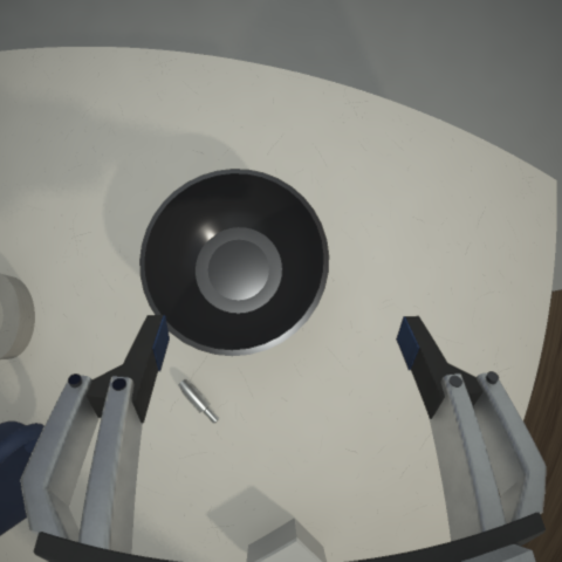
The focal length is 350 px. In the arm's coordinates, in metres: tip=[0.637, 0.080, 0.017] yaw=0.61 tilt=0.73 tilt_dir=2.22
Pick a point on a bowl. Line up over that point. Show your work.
Bowl: at (234, 261)
Going straight down, the gripper lands at: (281, 329)
Offset right in the picture ~ -0.029 m
Offset up in the picture ~ 0.042 m
Picture right, in the arm's axes = (cos(yaw), sin(yaw)) = (cos(0.61), sin(0.61)) = (0.820, 0.573)
Picture up, in the arm's axes = (-sin(yaw), cos(yaw)) = (-0.573, 0.820)
Move = offset right * picture right + offset up * picture up = -0.029 * (0.820, 0.573) + 0.042 * (-0.573, 0.820) = (-0.048, 0.018) m
New position = tip + move = (0.637, 0.080) + (-0.048, 0.018) = (0.589, 0.098) m
Length of the move = sqrt((-0.048)**2 + 0.018**2) = 0.051 m
Lined up to begin with (within 0.02 m)? 0.051 >= 0.02, so no
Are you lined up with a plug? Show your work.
Plug: at (197, 399)
Going straight down, the gripper lands at: (281, 329)
Offset right in the picture ~ -0.050 m
Offset up in the picture ~ -0.044 m
Picture right, in the arm's axes = (cos(yaw), sin(yaw)) = (cos(0.61), sin(0.61)) = (0.820, 0.573)
Picture up, in the arm's axes = (-sin(yaw), cos(yaw)) = (-0.573, 0.820)
Move = offset right * picture right + offset up * picture up = -0.050 * (0.820, 0.573) + (-0.044) * (-0.573, 0.820) = (-0.016, -0.065) m
New position = tip + move = (0.637, 0.080) + (-0.016, -0.065) = (0.621, 0.015) m
Length of the move = sqrt((-0.016)**2 + (-0.065)**2) = 0.067 m
Lined up (within 0.02 m)? 0.067 >= 0.02, so no
